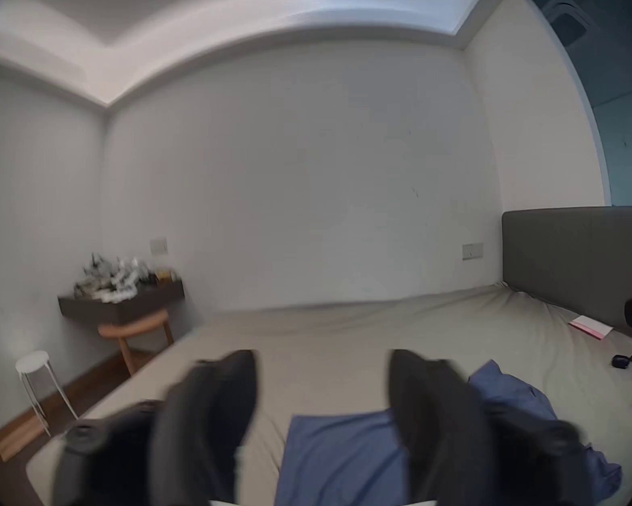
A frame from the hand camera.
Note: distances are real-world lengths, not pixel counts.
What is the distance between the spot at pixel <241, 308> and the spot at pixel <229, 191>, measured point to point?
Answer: approx. 0.77 m
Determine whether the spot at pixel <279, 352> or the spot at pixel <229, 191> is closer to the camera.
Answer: the spot at pixel <279, 352>
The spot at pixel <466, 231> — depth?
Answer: approx. 1.29 m
